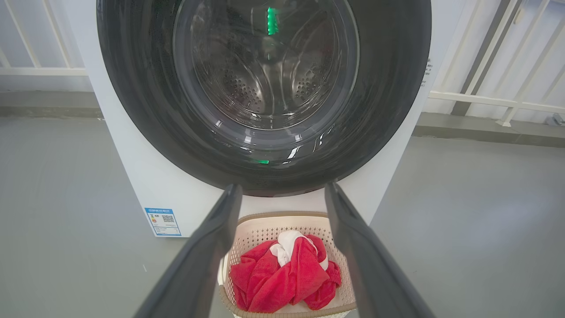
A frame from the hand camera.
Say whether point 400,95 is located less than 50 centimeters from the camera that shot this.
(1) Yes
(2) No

(1) Yes

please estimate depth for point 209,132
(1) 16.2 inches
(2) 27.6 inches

(1) 16.2 inches

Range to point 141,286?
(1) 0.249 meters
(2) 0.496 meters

(2) 0.496 meters

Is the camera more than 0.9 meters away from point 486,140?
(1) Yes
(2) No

(1) Yes

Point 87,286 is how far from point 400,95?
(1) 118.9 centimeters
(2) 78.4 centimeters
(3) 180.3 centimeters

(2) 78.4 centimeters

